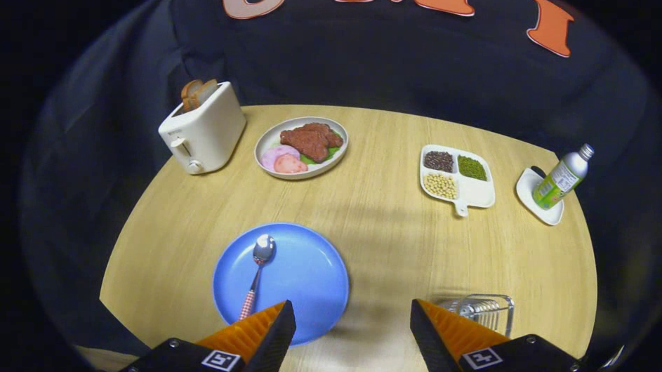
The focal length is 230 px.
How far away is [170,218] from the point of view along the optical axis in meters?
0.401

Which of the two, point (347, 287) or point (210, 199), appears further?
point (210, 199)

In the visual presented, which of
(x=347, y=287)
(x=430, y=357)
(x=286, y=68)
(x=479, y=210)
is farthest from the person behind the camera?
(x=286, y=68)

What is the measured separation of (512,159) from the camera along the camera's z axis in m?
0.441

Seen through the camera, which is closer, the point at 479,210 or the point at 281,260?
the point at 281,260

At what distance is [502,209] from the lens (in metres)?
0.351

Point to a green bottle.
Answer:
(561, 180)

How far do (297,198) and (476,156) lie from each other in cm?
39.0

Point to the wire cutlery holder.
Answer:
(484,309)

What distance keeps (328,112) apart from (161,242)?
0.551 metres

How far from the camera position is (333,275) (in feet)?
0.969

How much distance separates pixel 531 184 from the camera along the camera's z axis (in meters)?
0.370

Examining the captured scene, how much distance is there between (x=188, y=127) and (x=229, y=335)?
0.416 metres

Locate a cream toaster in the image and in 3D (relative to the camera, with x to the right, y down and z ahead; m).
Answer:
(203, 135), at (-0.252, -0.121, 0.398)

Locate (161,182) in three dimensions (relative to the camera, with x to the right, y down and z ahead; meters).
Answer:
(-0.448, -0.028, 0.485)

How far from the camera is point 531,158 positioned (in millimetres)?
442

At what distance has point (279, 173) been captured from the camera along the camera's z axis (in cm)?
41.8

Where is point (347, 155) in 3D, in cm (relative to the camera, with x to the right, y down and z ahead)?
(3.3, -7.4, 48.2)

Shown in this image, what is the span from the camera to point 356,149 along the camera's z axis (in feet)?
1.623

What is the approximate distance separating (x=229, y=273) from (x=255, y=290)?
54 millimetres

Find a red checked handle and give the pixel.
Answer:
[248, 302]

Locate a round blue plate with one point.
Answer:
[291,281]
